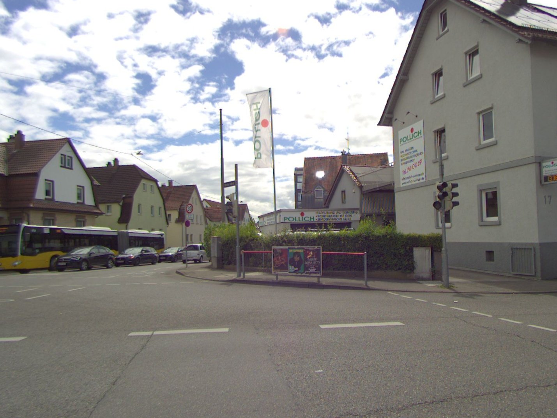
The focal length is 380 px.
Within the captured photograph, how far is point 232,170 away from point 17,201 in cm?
2462

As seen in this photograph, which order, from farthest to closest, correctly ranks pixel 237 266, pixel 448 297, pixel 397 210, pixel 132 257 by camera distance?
1. pixel 132 257
2. pixel 397 210
3. pixel 237 266
4. pixel 448 297

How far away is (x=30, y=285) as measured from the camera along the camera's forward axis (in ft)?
44.8

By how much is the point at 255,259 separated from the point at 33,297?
859 centimetres

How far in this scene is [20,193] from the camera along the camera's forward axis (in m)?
31.5

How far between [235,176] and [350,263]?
5501mm

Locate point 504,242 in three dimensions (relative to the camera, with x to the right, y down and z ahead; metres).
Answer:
(8.79, 1.25, 14.47)

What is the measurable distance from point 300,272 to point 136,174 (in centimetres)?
3957

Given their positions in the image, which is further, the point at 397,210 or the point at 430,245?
the point at 397,210

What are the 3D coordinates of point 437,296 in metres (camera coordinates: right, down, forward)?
(4.01, 2.12, 9.40)

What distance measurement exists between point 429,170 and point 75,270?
19.3 metres

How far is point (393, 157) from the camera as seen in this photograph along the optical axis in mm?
21981

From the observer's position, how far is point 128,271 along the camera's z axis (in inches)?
784

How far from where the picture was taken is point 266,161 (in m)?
25.8

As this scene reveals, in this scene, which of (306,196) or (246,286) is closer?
(246,286)

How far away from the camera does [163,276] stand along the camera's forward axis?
53.1 feet

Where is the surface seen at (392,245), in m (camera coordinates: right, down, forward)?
(4.00, 1.25, 13.29)

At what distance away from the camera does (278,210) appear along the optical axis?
25181 millimetres

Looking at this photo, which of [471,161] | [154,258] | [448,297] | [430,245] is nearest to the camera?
[448,297]

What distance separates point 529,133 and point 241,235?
39.3 feet

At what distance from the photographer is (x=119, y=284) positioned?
13443 millimetres

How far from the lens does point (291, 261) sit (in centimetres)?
1294

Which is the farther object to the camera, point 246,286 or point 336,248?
point 336,248
